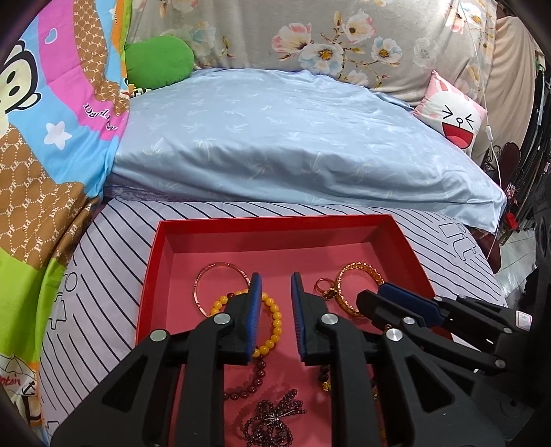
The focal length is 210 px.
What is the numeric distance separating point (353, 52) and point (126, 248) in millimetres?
1147

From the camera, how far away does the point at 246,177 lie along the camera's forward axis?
331 mm

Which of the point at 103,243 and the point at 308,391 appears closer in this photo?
the point at 308,391

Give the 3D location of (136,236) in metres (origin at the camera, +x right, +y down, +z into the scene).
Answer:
(-0.166, 0.015, 0.213)

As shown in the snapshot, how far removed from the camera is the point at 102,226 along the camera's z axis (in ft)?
0.699

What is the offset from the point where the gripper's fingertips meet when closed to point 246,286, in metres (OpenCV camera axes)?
(-0.027, 0.024, 0.059)

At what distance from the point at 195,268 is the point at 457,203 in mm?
588

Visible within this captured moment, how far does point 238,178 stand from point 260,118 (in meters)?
0.153

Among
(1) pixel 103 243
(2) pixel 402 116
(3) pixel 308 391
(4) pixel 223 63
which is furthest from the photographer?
(4) pixel 223 63

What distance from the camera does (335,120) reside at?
444 millimetres

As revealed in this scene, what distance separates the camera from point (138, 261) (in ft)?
0.628

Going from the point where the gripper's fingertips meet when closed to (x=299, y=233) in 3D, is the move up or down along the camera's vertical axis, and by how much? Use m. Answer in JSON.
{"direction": "up", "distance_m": 0.025}

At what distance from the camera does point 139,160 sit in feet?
0.926

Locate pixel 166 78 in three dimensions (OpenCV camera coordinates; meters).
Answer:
(-0.433, -0.574, 0.609)

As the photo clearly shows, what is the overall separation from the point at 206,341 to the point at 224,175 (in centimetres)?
29.1

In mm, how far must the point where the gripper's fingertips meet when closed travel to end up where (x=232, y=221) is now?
75

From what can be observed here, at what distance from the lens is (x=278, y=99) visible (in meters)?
0.511

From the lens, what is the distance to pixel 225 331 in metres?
0.073

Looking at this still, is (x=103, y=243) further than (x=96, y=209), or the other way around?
(x=96, y=209)

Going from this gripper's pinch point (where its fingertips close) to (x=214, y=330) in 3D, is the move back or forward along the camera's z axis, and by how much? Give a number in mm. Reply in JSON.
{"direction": "back", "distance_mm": 61}

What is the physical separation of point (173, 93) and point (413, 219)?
0.725 m

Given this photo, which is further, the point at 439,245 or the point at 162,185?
the point at 162,185

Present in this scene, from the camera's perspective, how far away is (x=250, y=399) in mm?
120

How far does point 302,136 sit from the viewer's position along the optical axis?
348mm

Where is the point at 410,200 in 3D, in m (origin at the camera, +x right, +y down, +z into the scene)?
(0.284, -0.048, 0.380)

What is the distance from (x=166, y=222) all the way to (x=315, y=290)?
0.499 ft

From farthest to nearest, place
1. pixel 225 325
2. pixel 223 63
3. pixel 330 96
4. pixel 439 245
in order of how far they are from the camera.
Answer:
pixel 223 63 > pixel 330 96 > pixel 439 245 > pixel 225 325
